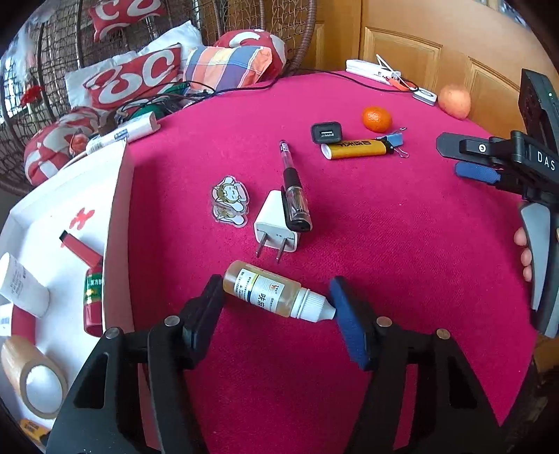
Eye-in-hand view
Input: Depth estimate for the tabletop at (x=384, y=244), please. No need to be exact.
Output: Its depth is about 14 cm.
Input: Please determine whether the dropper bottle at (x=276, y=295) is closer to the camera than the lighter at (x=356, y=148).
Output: Yep.
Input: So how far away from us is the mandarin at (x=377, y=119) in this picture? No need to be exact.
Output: Somewhere near 22 cm.
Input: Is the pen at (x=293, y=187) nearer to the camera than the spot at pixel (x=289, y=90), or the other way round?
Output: The pen at (x=293, y=187), by the look of it.
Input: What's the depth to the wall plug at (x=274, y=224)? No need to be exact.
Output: I'd estimate 12 cm.
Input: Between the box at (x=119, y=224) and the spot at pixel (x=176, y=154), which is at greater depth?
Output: Probably the spot at pixel (x=176, y=154).
